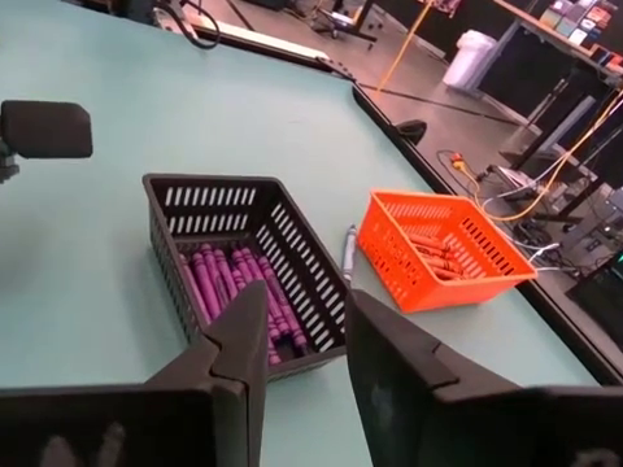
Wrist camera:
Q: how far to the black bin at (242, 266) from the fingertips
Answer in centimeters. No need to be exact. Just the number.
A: 21
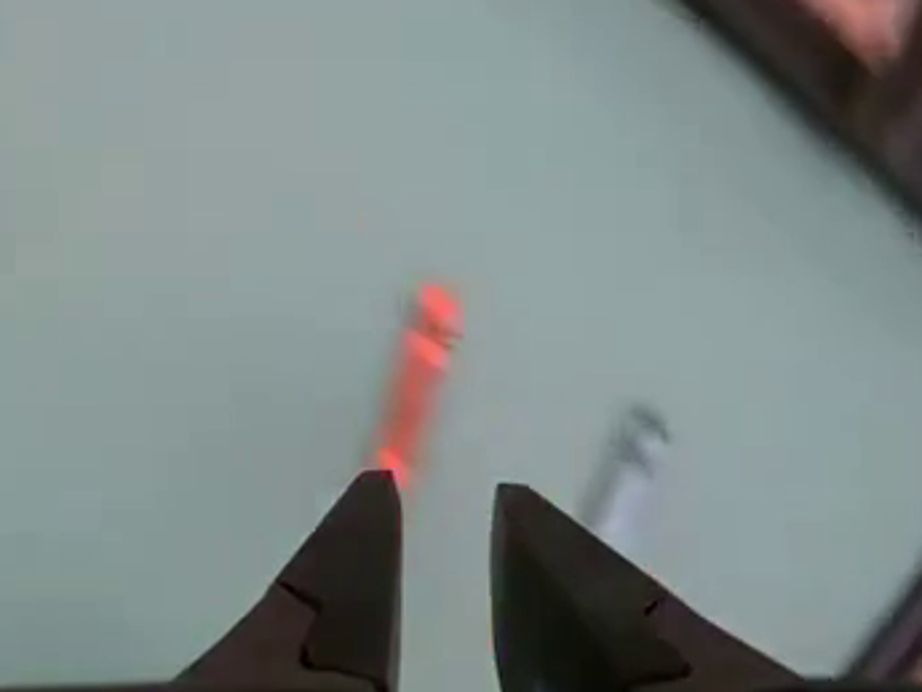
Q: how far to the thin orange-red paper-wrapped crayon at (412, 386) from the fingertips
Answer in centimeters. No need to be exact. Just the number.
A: 13
